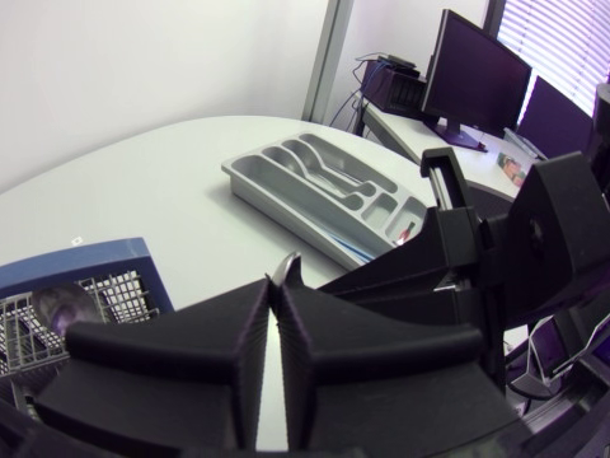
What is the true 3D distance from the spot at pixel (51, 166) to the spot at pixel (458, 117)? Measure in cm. roughly 144.8 cm
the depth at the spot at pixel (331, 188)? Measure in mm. roughly 572 mm
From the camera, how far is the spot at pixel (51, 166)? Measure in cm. roughly 45.3 cm
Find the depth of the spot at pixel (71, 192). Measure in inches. roughly 16.3 in
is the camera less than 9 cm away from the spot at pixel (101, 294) no
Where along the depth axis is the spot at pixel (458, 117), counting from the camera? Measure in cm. roughly 107.7 cm
